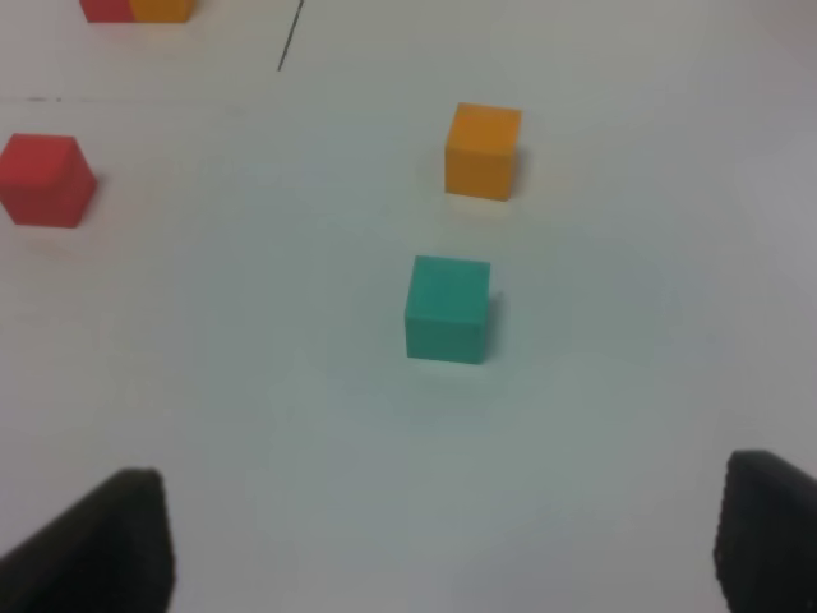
Which direction in the image, down or up, should the green block at pixel (448, 310) be moved toward the loose red block at pixel (47, 180)?
(A) down
(B) up
B
Relative to the orange block at pixel (484, 150), is the loose red block at pixel (47, 180) on the left or the right in the image?
(A) left
(B) right
A
Select up or down. In the frame, which way is the green block at pixel (448, 310) from the orange block at pixel (484, 150)?
(A) up
(B) down
B
Toward the loose red block at pixel (47, 180): must the green block at pixel (448, 310) shift left or right in the frame?
(A) right
(B) left
B
Looking at this image, if the gripper moves 200 mm forward, will the fingertips travel beyond the green block at pixel (448, 310)?
(A) No
(B) Yes
A
